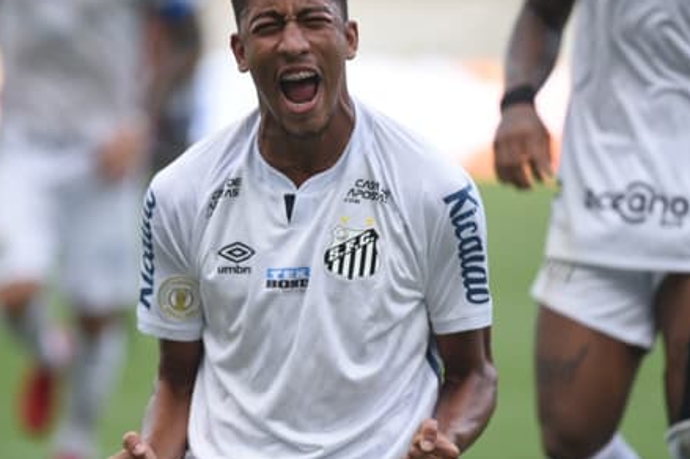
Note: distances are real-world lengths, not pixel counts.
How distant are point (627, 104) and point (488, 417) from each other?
265cm

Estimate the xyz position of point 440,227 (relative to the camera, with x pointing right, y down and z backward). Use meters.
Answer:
(0.21, -0.01, -9.09)

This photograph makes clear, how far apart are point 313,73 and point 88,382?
1015cm

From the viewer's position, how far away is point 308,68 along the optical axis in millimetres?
8781

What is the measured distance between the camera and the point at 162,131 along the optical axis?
27959mm

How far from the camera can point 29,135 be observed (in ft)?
61.8

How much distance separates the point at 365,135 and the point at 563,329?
2483mm

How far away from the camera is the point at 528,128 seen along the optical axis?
38.5ft

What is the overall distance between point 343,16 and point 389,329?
71 centimetres

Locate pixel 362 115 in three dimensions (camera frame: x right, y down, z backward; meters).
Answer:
(0.04, -0.26, -9.38)

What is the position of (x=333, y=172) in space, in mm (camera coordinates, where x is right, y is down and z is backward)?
(-25, -129, -9281)

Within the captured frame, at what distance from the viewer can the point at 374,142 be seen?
9321mm

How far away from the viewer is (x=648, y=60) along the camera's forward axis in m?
11.5

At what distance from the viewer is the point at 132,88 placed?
19523 millimetres

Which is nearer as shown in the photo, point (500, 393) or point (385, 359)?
point (385, 359)

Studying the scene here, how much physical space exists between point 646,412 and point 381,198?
44.0 ft

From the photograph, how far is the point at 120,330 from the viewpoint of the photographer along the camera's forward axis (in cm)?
1951

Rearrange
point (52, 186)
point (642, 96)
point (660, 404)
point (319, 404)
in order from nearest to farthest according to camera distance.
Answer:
point (319, 404) < point (642, 96) < point (52, 186) < point (660, 404)

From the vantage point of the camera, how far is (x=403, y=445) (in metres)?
9.05

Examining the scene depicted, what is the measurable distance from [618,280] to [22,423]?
8876 millimetres

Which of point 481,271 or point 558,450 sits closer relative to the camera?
point 481,271

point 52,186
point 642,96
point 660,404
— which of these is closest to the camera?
point 642,96

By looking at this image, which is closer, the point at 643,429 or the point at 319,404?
the point at 319,404
